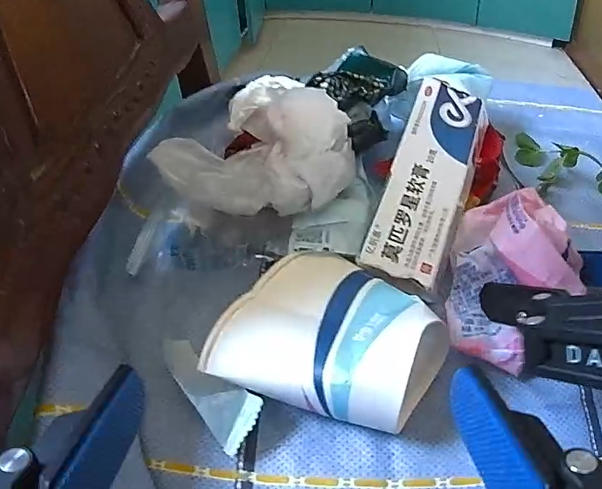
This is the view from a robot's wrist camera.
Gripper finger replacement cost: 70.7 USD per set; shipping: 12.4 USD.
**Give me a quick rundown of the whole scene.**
A pile of mixed litter sits on a light blue-grey woven surface with yellow stitched lines, including a crushed paper cup, a medicine box, a pink wrapper, crumpled tissue and plastic packaging. Blue gripper fingers show at the bottom corners and a black part juts in from the right. Dark brown wood is on the left, with teal panels and a pale floor in the background.

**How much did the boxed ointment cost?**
Can't tell what it cost from the photo.

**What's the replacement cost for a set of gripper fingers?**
A set of gripper fingers costs 70.7 USD.

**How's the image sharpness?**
A bit soft and grainy, but usable.

**Looking at this photo, what's the depth of the paper cup seen at [336, 341]? I need it in cm. Format: JSON**
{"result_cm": 17.5}

